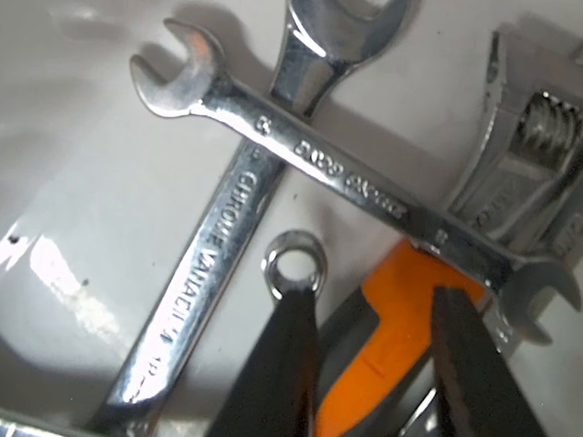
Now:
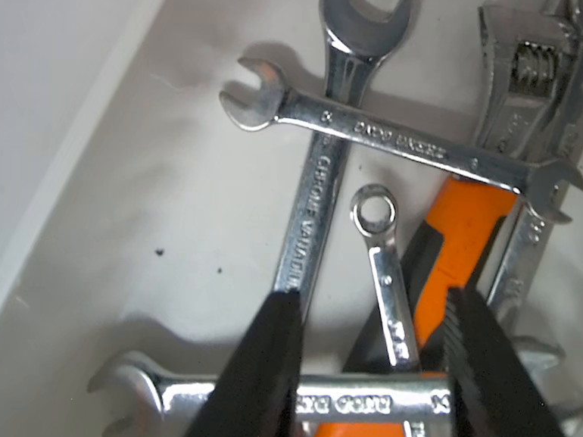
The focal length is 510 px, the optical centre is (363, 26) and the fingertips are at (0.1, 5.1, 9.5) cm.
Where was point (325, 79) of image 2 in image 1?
[275, 74]
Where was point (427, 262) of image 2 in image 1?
[351, 346]
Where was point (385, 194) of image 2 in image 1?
[312, 249]
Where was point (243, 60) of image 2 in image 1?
[171, 23]
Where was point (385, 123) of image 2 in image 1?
[337, 151]
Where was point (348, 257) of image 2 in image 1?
[252, 310]
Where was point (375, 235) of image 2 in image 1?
[288, 296]
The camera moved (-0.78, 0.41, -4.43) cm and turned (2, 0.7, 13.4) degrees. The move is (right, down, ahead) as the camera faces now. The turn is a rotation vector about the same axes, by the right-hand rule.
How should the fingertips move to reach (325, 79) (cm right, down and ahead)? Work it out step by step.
Same point in image 1: (275, 74)
Lens distortion: small
Without the rotation = (275, 74) rotated by (-2, -0.7, -13.4) degrees = (284, 112)
Parallax in x = 284 - 325 = -41 px
Pixels from centre = 284 - 363 = -79 px
Depth = (focal length * move right - pixels from centre * move ahead) / parallax = (510 * (-0.78) - (-79) * (-4.43)) / (-41) = (-397.8 - 349.97) / (-41) = -747.77 / (-41) = 18.2 cm
Right of the camera = (x - centre x) * depth / focal length = (325 - 363) * 18.2 / 510 = -1.4 cm
Down from the camera = (y - centre y) * depth / focal length = (79 - 26) * 18.2 / 510 = 1.9 cm
From the fingertips = (right, down, depth) - fingertips = (-1.4, 1.9, 18.2) - (0.1, 5.1, 9.5) = (-1.5, -3.2, 8.7) cm
If I closed now, would that point be between the fingertips? no
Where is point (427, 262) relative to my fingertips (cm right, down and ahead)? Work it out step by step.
Same point in image 1: (351, 346)
Lens distortion: small
Without the rotation = (351, 346) rotated by (-2, -0.7, -13.4) degrees = (423, 366)
Parallax in y = 366 - 262 = 104 px
Pixels from centre = 366 - 26 = 340 px
Depth = (focal length * move down - pixels from centre * move ahead) / parallax = (510 * 0.41 - 340 * (-4.43)) / 104 = (209.1 - (-1506.2)) / 104 = 1715.3 / 104 = 16.5 cm
Right of the camera ≈ 2.1 cm
Down from the camera ≈ 7.1 cm
From the fingertips = (right, down, depth) - fingertips = (2.1, 7.1, 16.5) - (0.1, 5.1, 9.5) = (2.0, 2.0, 7.0) cm
If I closed now, would that point be between the fingertips? no
